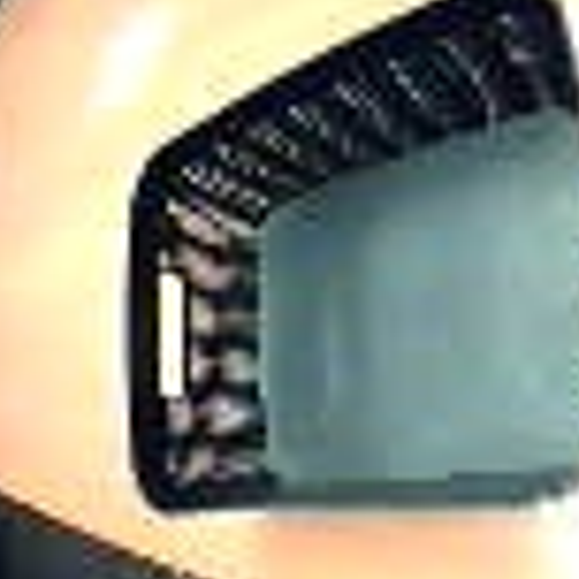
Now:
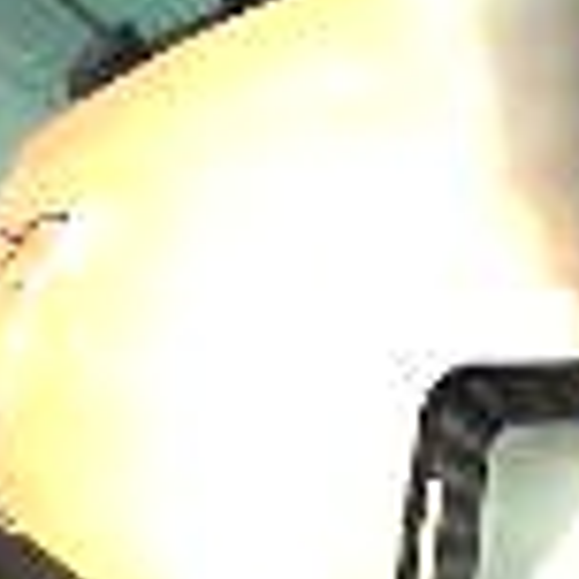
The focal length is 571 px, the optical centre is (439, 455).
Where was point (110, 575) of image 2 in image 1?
[20, 479]
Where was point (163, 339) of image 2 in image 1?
[24, 247]
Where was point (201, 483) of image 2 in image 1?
[63, 366]
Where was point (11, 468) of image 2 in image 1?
out of view
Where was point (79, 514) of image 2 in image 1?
out of view
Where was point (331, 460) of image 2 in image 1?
hidden
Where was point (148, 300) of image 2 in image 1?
[10, 218]
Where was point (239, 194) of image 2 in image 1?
[64, 90]
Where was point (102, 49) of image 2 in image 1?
out of view
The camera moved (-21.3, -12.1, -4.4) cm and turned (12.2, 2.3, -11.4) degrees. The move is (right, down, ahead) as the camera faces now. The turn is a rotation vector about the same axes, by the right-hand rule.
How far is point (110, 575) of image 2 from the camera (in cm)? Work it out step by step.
In image 1: (20, 479)
Lens distortion: too large to triangulate
Depth ≈ 81.5 cm
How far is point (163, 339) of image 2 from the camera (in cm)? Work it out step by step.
In image 1: (24, 247)
Lens distortion: too large to triangulate
Depth ≈ 90.7 cm
